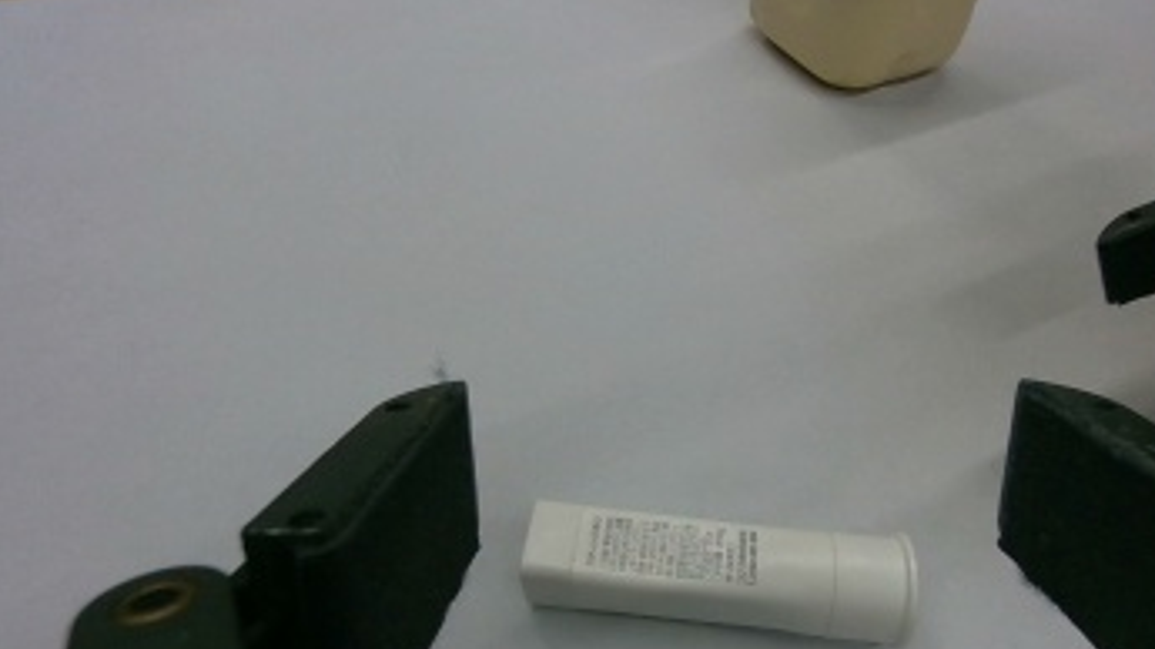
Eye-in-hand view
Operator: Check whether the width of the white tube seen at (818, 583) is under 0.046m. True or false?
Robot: true
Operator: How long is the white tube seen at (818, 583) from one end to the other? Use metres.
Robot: approximately 0.088m
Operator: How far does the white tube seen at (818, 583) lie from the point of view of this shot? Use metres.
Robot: approximately 0.161m
